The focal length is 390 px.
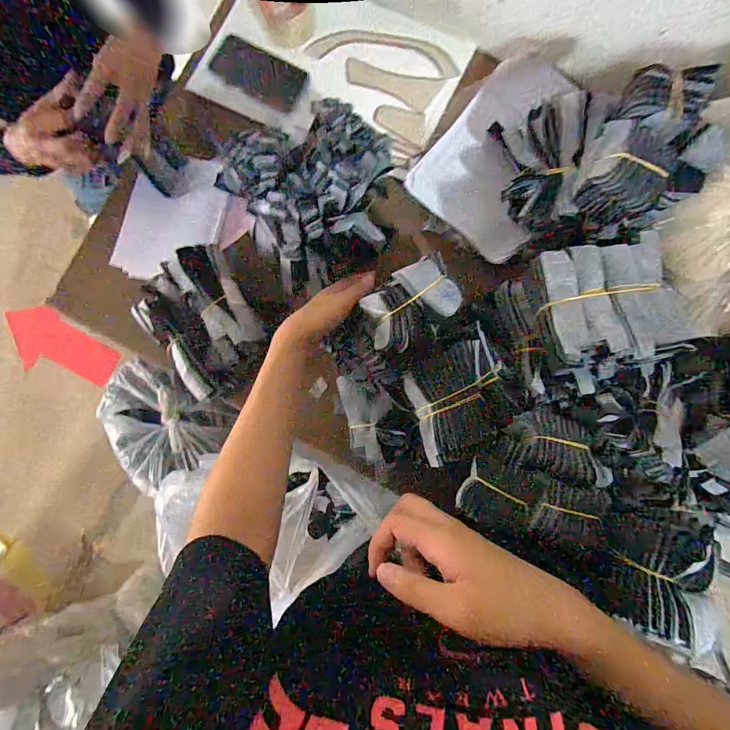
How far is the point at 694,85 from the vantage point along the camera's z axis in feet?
1.364

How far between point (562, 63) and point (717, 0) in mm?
182

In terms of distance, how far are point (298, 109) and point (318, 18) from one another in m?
0.156

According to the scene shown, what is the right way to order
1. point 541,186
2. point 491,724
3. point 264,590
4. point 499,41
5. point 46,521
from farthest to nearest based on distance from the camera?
point 46,521
point 499,41
point 541,186
point 264,590
point 491,724

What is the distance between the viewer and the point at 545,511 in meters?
0.447

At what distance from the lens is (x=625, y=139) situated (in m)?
0.425

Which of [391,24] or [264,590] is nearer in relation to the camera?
[264,590]

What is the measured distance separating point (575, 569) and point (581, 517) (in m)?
0.055

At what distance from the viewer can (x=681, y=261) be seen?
0.466 m

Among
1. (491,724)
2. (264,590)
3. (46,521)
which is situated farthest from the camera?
(46,521)

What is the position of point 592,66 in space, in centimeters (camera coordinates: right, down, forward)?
(34.1, -44.7, 58.3)

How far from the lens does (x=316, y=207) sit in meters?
0.451

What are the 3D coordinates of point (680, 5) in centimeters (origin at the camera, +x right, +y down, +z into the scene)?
(39.9, -45.5, 49.1)

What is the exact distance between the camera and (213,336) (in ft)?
1.825

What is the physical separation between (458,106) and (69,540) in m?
2.001

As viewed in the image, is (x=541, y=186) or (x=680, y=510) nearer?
(x=680, y=510)

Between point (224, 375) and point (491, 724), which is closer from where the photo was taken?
point (491, 724)

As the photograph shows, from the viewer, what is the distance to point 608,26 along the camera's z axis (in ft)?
1.792

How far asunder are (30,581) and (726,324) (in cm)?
204.7

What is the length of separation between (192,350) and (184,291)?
85mm

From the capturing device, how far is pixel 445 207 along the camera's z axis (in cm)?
61.5

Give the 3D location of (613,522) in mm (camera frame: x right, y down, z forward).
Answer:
(276, 176, 433)

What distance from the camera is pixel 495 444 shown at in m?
0.483
